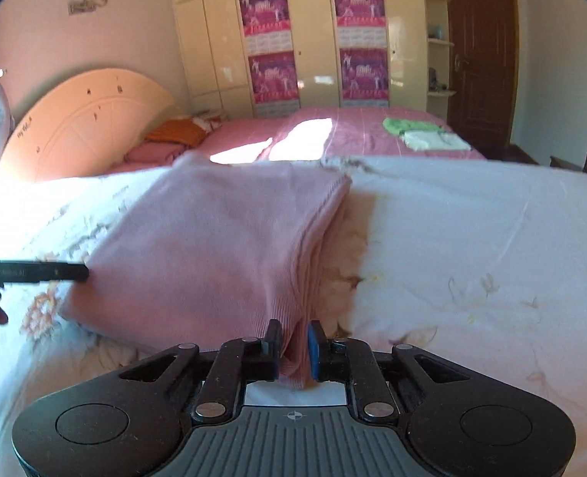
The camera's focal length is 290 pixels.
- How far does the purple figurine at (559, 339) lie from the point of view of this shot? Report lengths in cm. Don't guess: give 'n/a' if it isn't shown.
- n/a
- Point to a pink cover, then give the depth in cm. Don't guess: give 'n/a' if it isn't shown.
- (364, 134), 122.6cm
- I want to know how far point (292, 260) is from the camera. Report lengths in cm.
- 16.9cm
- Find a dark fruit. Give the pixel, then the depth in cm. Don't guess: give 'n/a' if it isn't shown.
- n/a
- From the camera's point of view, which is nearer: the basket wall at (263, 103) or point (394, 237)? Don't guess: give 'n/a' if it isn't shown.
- n/a
